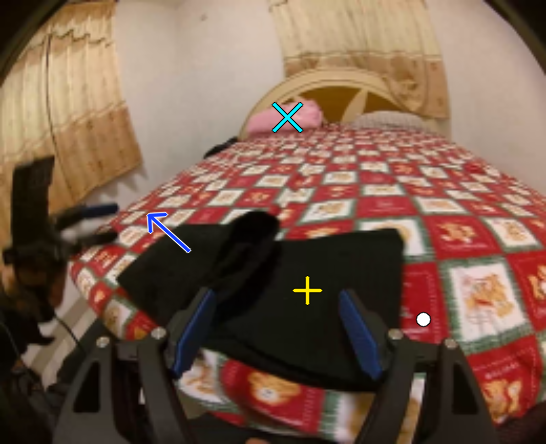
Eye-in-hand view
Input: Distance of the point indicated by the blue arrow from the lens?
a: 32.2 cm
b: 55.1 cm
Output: b
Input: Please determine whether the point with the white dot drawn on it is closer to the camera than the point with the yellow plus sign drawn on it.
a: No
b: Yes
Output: b
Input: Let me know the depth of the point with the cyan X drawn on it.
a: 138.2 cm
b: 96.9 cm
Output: a
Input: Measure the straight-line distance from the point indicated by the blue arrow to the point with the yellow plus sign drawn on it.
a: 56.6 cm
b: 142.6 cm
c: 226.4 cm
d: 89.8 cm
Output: a
